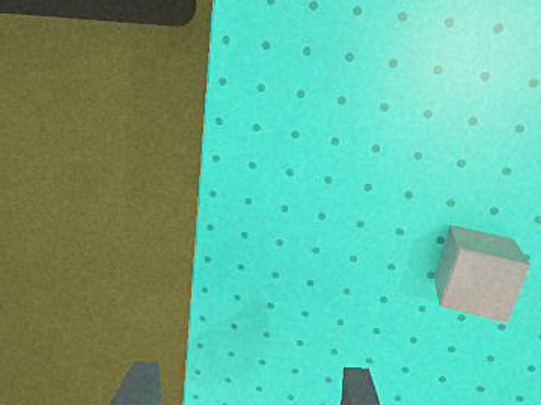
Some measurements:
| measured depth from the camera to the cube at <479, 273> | 20cm. |
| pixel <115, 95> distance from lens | 105cm. |
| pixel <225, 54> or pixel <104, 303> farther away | Pixel <104, 303>. |
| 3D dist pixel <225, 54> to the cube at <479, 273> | 15cm. |
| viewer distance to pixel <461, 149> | 21cm. |
